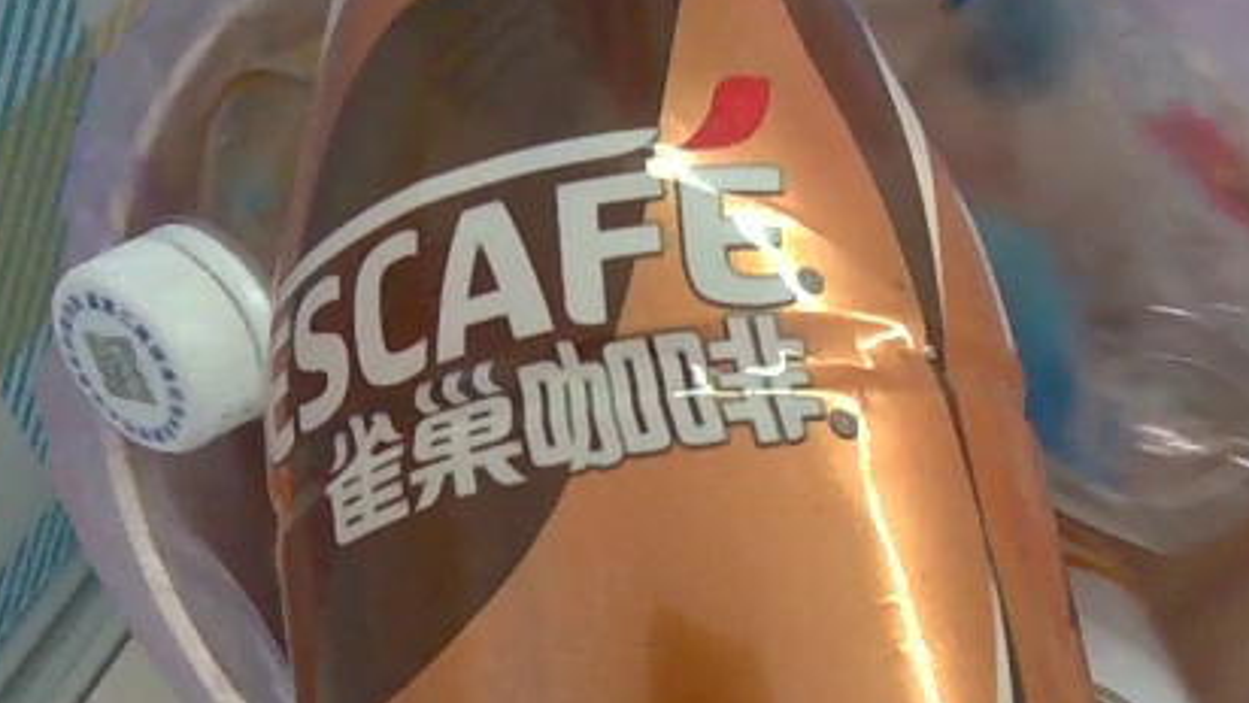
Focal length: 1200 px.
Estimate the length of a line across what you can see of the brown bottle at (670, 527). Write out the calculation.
Physical size ≈ 5.0 cm
Edge pixels: (282, 565), (1042, 492)
Size in pixels = √((1042 - 282)² + (565 - 492)²) = 763 px
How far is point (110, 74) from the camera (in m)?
0.20
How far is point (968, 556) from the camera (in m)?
0.07
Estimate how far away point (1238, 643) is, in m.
0.27
